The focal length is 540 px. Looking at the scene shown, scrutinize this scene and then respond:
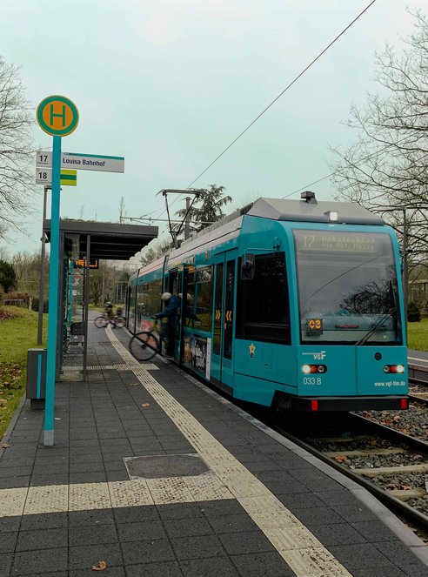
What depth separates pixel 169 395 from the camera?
9164 mm

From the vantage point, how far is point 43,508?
4082 mm

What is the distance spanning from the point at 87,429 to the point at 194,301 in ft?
16.0

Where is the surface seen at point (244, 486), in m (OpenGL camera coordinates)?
(0.26, -1.72, -4.70)

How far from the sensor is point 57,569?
10.5 feet

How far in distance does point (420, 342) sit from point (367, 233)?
64.1ft

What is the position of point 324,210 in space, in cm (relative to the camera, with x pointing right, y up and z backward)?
(160, 113, -781)

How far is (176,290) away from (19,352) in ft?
19.9

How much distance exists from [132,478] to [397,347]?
3.92 m

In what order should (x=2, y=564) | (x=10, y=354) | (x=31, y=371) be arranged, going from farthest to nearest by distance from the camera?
(x=10, y=354) → (x=31, y=371) → (x=2, y=564)

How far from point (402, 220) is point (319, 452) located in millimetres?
17006

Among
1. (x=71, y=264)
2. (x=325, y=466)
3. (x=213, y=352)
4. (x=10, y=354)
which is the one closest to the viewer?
(x=325, y=466)

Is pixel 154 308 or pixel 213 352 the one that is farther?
pixel 154 308

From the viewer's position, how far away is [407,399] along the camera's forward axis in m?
6.99

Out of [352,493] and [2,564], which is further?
[352,493]

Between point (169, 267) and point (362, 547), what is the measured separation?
11.7m

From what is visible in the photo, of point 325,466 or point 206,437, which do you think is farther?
point 206,437

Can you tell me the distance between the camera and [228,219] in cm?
973

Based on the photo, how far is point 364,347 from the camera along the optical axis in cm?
690

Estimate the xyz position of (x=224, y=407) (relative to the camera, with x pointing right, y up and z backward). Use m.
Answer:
(0.15, -1.79, -8.12)

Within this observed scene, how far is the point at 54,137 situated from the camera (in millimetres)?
5891

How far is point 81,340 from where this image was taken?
1215cm

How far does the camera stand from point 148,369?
12.9m
